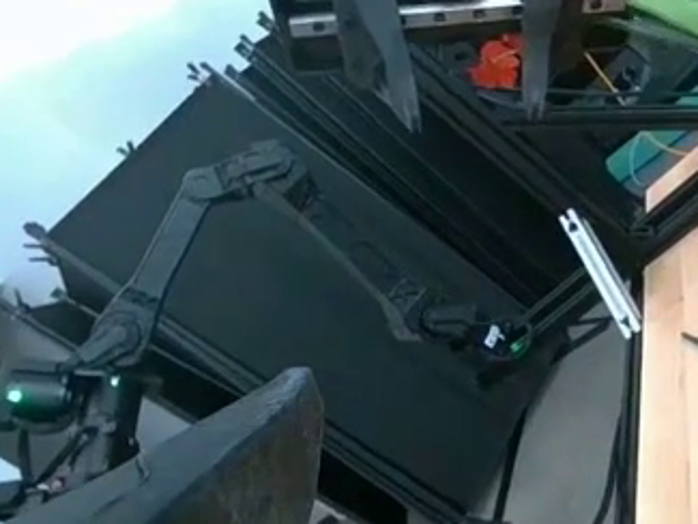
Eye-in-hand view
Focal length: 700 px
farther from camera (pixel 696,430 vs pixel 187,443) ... Pixel 696,430.
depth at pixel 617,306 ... 26.2 inches.
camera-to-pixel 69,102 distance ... 140.2 inches.
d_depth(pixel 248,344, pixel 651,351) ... 76.0 inches.
